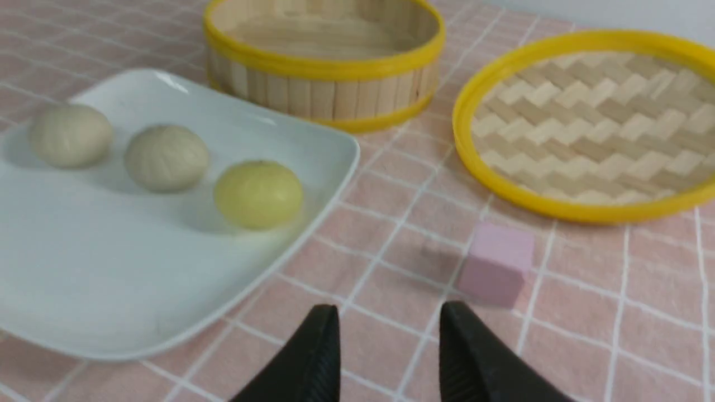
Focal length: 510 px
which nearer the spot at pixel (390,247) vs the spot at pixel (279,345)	the spot at pixel (279,345)
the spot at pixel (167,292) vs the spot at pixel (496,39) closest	the spot at pixel (167,292)
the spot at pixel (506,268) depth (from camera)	11.0 inches
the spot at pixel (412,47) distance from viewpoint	20.6 inches
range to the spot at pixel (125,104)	16.7 inches
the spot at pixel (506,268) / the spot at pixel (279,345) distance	5.1 inches
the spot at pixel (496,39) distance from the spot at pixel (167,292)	20.0 inches
